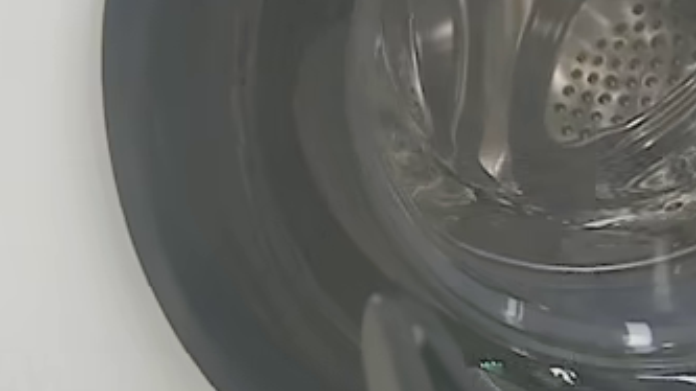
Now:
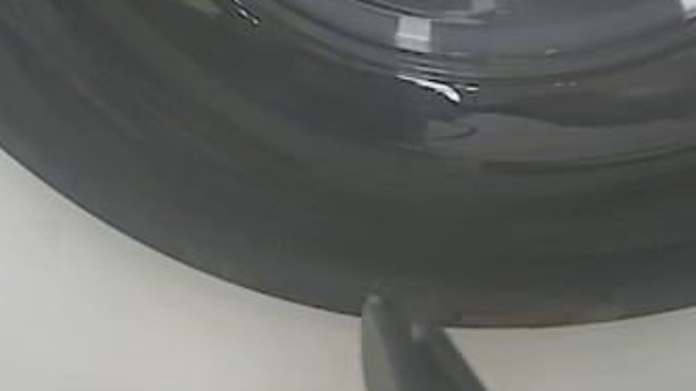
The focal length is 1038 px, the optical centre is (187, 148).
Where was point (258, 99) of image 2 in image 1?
[470, 384]
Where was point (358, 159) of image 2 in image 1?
out of view
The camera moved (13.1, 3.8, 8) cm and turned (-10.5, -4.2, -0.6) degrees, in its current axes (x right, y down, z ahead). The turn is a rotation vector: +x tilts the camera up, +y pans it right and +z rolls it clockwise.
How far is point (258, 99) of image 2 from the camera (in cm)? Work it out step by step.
In image 1: (470, 384)
Lens distortion: small
With the camera's turn undone = (470, 384) rotated by (10.5, 4.2, 0.6) degrees = (544, 196)
Shift in x = 544 − 258 = 286 px
Pixels from centre = 544 − 187 = 357 px
Depth = (focal length × move right − pixels from centre × move ahead) ÷ shift = (1038 × 13.1 − 357 × 8) ÷ 286 = (13597.8 − 2856) ÷ 286 = 10741.8 ÷ 286 = 37.6 cm
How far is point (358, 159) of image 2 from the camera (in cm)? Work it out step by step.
In image 1: out of view, so can't triangulate
Estimated depth ≈ 37.9 cm
